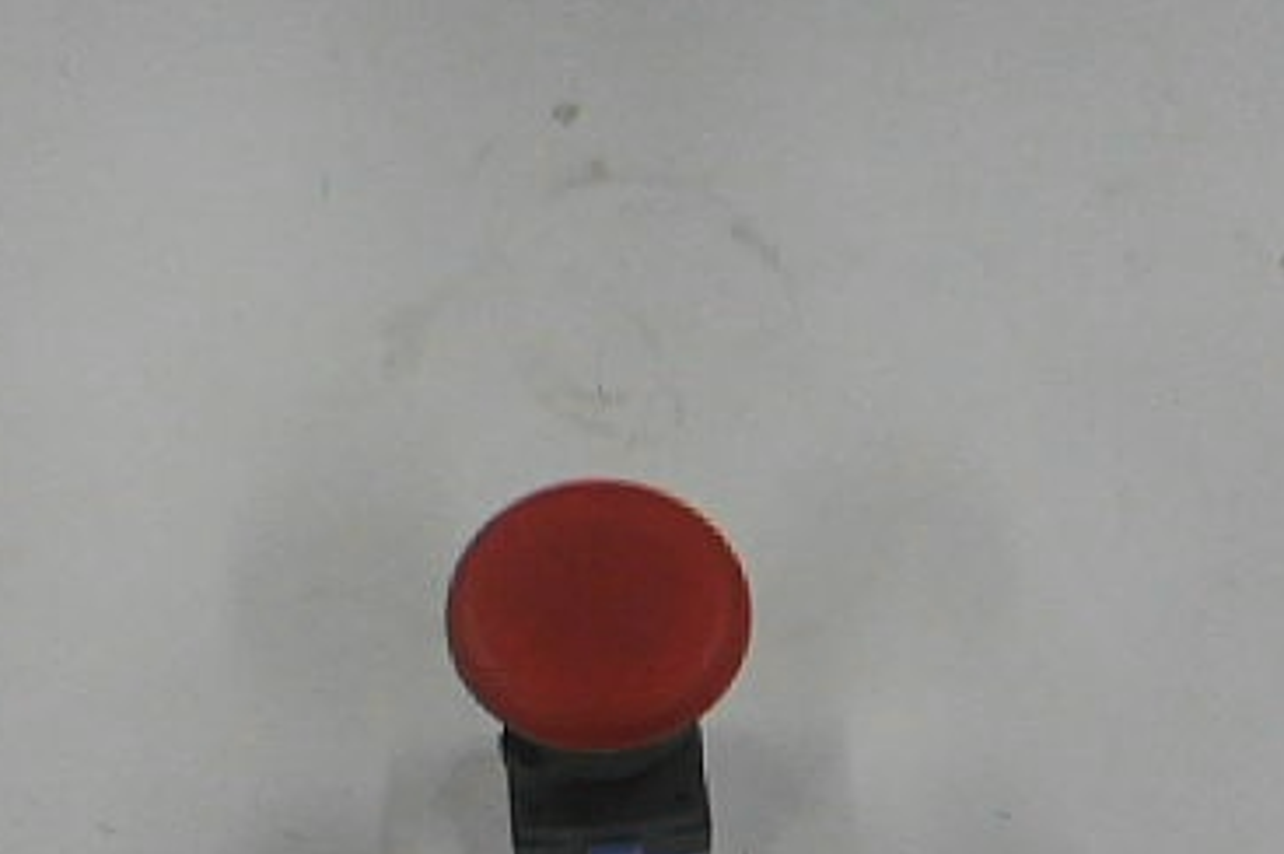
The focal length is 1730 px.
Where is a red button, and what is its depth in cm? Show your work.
Pixel: (596, 607)
Edge pixels: (449, 616), (750, 616)
Apparent size = 750 - 449 = 301 px
Actual size: about 3.6 cm
Distance = focal length * actual size / apparent size = 1730 * 3.6 / 301 = 20.7 cm
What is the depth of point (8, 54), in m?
0.37
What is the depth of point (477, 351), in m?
0.33
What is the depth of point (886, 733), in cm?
29.0
